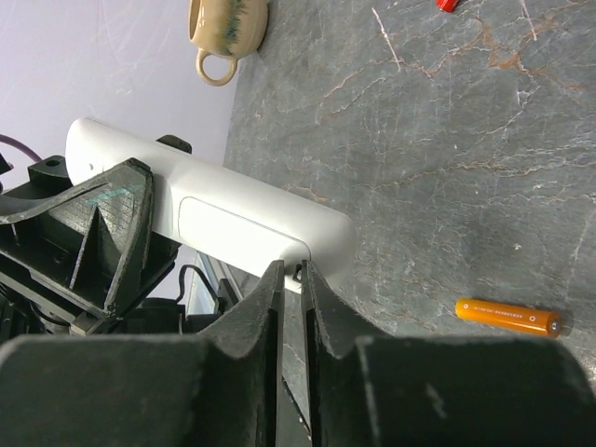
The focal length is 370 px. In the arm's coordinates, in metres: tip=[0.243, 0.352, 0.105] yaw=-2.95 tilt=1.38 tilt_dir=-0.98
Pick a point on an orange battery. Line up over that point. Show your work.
Orange battery: at (526, 320)
Where the gripper would land: (295, 268)
Error right in the image: about 0.042 m
Error up in the image: about -0.023 m
Image right, in the arm's axes = (cos(yaw), sin(yaw)) = (cos(-2.95), sin(-2.95)) = (-0.982, -0.190)
Image up, in the arm's axes = (-sin(yaw), cos(yaw)) = (0.190, -0.982)
Move = error right * image right + error up * image up = 0.042 * (-0.982, -0.190) + (-0.023) * (0.190, -0.982) = (-0.046, 0.015) m
Goal = tip + move = (0.243, 0.352) + (-0.046, 0.015) = (0.197, 0.367) m
Length of the move = sqrt((-0.046)^2 + 0.015^2) = 0.048 m
Lined up already (within 0.02 m)? 0.048 >= 0.02, so no
